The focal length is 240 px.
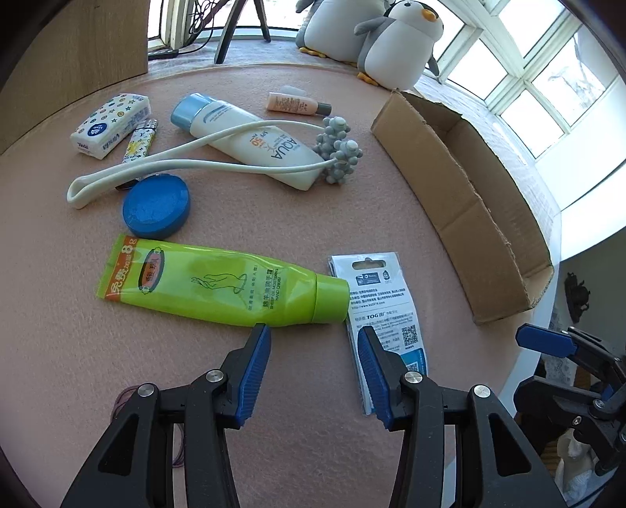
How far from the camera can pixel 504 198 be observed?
0.837ft

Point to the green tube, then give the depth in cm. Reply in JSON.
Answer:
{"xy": [222, 287], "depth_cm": 12.4}

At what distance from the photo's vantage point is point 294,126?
0.22m

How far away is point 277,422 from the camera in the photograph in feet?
0.38

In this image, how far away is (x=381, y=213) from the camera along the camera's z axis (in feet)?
0.66

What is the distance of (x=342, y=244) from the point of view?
0.18m

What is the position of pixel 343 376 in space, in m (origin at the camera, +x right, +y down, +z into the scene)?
(0.018, 0.068, 0.139)

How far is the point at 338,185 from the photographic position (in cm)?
19.9

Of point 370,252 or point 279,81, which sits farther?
point 279,81

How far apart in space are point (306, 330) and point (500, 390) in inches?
8.93

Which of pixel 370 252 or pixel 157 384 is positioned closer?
pixel 157 384

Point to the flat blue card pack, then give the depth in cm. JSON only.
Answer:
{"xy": [385, 308], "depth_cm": 15.8}

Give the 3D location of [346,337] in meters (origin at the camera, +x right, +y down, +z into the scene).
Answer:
(0.020, 0.045, 0.149)

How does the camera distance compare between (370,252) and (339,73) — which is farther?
(339,73)

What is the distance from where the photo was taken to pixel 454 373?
0.16 metres

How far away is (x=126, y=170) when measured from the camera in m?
0.12

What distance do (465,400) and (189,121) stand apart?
0.817 ft

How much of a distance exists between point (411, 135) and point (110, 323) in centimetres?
29.3

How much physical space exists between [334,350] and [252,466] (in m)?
0.09
